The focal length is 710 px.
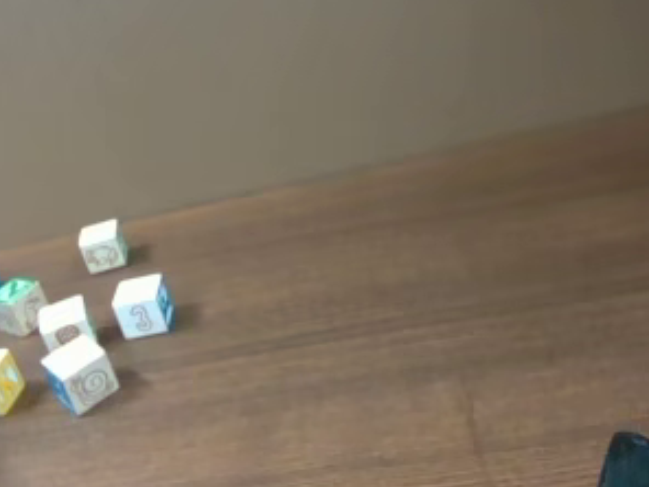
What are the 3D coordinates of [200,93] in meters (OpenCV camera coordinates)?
(-0.105, -0.127, 0.587)

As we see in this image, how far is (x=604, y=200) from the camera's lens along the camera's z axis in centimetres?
49.6

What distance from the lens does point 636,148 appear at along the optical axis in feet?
1.82

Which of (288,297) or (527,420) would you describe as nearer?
(527,420)

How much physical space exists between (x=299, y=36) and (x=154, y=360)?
28.9cm

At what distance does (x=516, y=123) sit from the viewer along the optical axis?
0.62 meters

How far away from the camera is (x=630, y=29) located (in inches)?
23.32

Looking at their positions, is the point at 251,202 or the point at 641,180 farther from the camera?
the point at 251,202

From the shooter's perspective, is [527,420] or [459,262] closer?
[527,420]

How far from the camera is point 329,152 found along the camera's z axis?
623mm

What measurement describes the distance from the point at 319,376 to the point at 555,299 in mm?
139

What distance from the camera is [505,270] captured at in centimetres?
44.6

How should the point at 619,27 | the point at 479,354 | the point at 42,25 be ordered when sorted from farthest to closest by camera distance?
the point at 619,27
the point at 42,25
the point at 479,354

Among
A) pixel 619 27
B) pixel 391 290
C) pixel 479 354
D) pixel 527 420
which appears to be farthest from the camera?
pixel 619 27

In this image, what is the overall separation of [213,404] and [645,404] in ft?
0.69

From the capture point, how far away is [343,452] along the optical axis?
0.34 m

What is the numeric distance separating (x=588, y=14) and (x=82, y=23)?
0.41 metres

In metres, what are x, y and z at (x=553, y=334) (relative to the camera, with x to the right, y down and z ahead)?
(0.119, 0.047, 0.388)

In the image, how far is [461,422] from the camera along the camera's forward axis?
348 millimetres

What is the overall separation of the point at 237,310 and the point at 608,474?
38.1 cm

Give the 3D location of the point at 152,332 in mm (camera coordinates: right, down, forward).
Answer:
(-113, 58, 462)

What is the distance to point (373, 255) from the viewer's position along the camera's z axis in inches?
19.49

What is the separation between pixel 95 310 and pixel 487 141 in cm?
35.2
